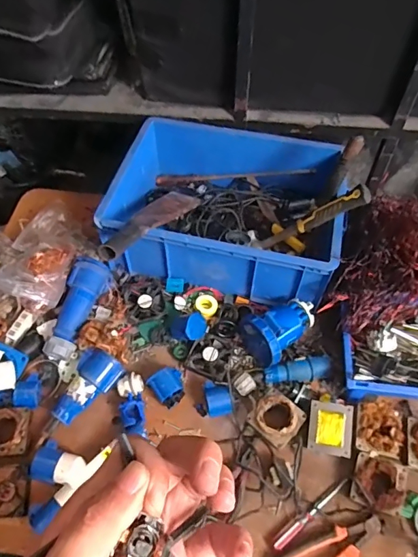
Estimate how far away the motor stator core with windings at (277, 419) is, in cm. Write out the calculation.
Opposite edges: (257, 400), (295, 436)
Real span across the line of sight ≈ 9.3 cm
Span in the image = sqrt((295 - 257)^2 + (436 - 400)^2) = 52 px
Focal length ≈ 440 px
Depth = focal length * real span / span in the image = 440 * 9.3 / 52 = 78.7 cm
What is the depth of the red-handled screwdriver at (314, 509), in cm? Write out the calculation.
Opposite edges: (273, 549), (345, 478)
Real span across the line of sight ≈ 16.9 cm
Span in the image = sqrt((345 - 273)^2 + (549 - 478)^2) = 101 px
Depth = focal length * real span / span in the image = 440 * 16.9 / 101 = 73.6 cm
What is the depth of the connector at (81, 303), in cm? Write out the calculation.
Opposite edges: (97, 261), (57, 361)
Real span across the line of sight ≈ 21.7 cm
Span in the image = sqrt((97 - 57)^2 + (361 - 261)^2) = 108 px
Depth = focal length * real span / span in the image = 440 * 21.7 / 108 = 88.4 cm
